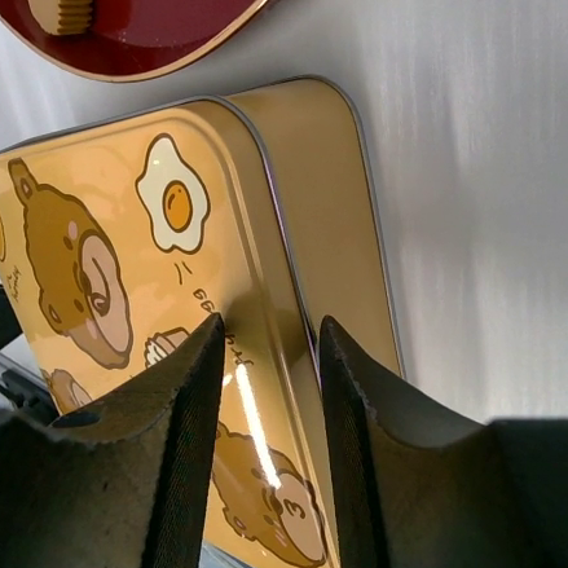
Where's the plate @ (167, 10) relative to the claw, left or right? Reply in plain English.
To center on the plate, the arm must translate left.
What distance separates the gold box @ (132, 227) from the camera (centimetres)? A rough figure will do. Reply in plain English.
The depth of the gold box is 16 centimeters.
Relative to my gripper, is the gold box on the left or the right? Reply in plain English.
The gold box is positioned to the gripper's left.
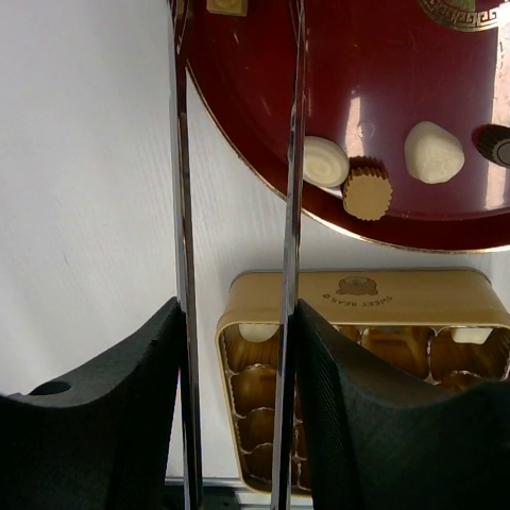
Where's the plate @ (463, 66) relative to the claw, left or right? Reply in plain English.
To center on the plate, the arm must translate right.
What distance separates the gold box @ (405, 316) from the camera (centimetres)? A rough figure will do. Reply in plain English.
The depth of the gold box @ (405, 316) is 24 centimeters.
Relative to my gripper, is the gold box @ (405, 316) on the left or the right? Reply in plain English.
The gold box @ (405, 316) is positioned to the gripper's right.
